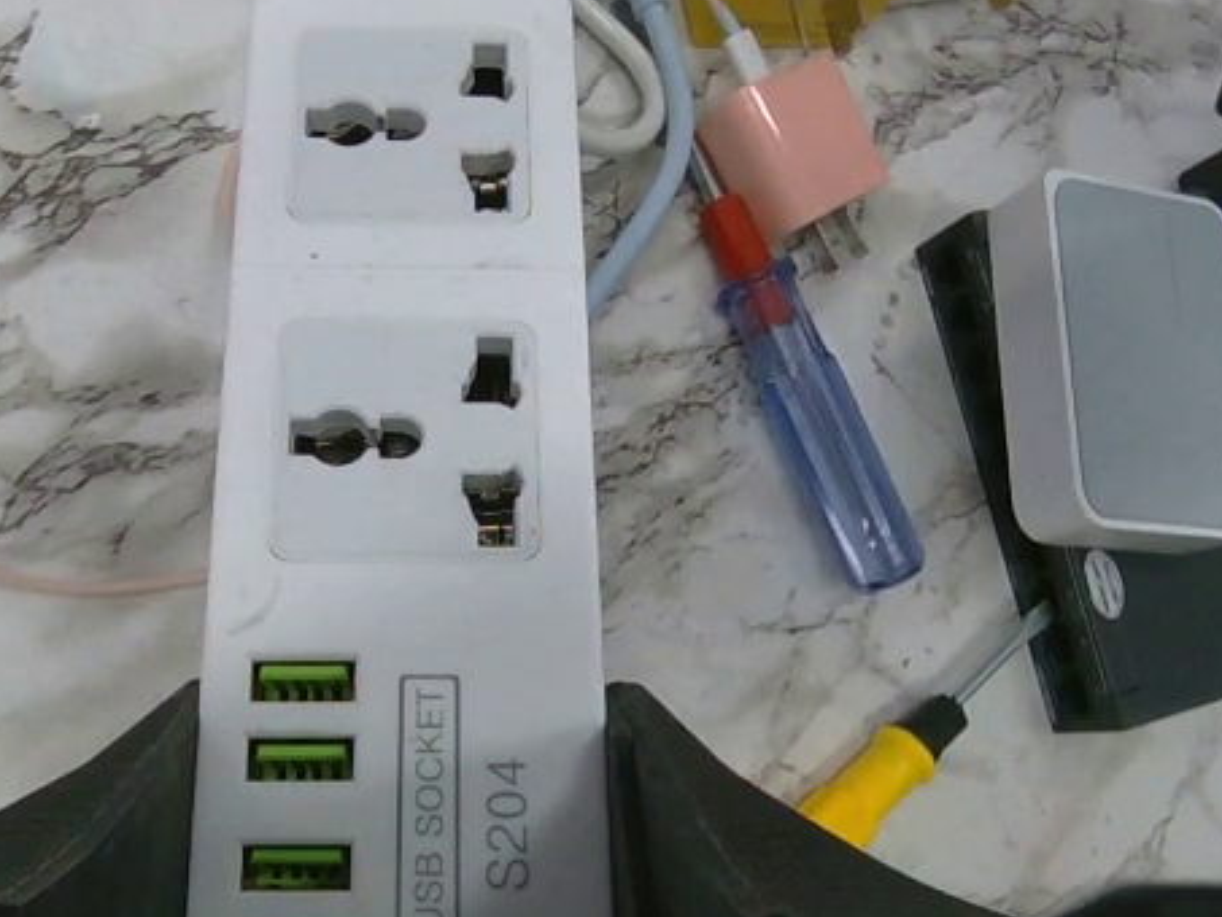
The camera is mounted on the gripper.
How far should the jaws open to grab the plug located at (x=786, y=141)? Around 4.3 cm
